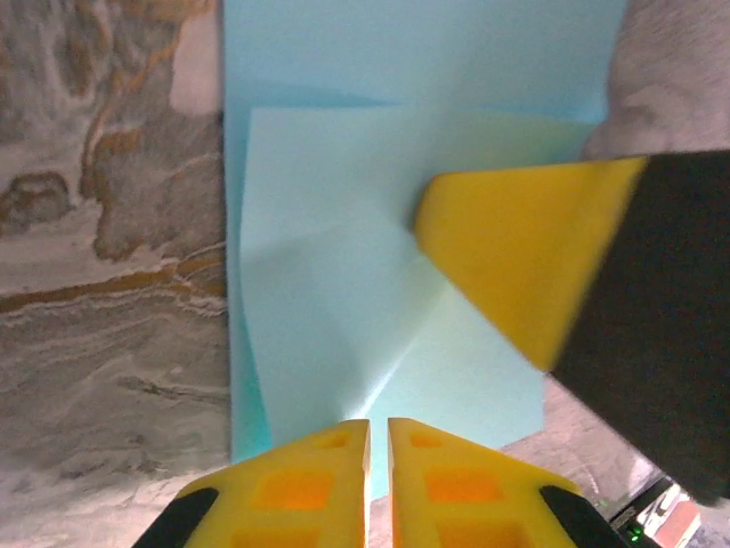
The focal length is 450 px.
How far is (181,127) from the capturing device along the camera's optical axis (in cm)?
6.3

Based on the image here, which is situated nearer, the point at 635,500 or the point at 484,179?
the point at 484,179

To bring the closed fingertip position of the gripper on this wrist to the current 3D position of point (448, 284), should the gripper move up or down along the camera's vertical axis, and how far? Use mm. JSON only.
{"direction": "up", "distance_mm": 33}

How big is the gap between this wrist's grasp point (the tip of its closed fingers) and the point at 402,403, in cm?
2.5

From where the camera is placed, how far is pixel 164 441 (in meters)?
0.083

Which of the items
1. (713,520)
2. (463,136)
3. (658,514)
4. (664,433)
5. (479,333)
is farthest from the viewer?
(713,520)

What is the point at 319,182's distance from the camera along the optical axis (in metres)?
0.079

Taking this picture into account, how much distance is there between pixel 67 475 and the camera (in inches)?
2.94

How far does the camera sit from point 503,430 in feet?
0.521

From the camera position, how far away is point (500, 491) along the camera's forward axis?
64mm

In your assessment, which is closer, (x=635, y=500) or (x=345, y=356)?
(x=345, y=356)

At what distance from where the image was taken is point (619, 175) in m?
0.064

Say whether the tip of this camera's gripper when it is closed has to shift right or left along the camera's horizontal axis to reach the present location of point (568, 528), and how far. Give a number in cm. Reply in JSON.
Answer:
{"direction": "right", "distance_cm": 2.3}

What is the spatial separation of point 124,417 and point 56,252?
0.032 metres

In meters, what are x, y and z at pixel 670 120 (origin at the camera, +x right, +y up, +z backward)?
(0.097, 0.050, -0.144)

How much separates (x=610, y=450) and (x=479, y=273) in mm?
260

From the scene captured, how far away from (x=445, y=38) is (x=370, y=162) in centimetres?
2.7

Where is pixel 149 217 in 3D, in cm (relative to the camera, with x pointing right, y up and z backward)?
(-3.2, 0.8, -6.5)

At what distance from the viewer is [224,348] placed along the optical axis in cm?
8.2

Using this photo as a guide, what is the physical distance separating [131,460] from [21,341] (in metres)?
0.031

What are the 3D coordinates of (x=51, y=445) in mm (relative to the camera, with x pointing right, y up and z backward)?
(-51, -27, -71)

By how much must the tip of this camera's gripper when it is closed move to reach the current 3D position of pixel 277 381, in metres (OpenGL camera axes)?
(-0.021, 0.013, 0.000)

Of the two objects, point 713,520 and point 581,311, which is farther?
point 713,520

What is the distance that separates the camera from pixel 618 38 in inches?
4.37

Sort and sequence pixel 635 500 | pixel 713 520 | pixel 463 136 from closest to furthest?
pixel 463 136 < pixel 635 500 < pixel 713 520

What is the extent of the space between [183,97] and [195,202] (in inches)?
0.60
